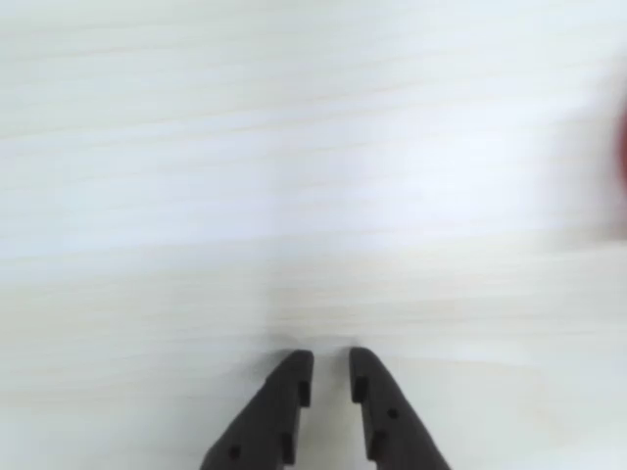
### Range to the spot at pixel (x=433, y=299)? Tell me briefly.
Measured from the camera, the spot at pixel (x=433, y=299) is 5.0 inches away.

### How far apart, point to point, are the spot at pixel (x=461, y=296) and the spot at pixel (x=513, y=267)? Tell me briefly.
Between the spot at pixel (x=461, y=296) and the spot at pixel (x=513, y=267), the distance is 0.8 inches.

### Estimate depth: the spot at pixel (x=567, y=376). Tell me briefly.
In camera coordinates, the spot at pixel (x=567, y=376) has a depth of 4.8 inches.

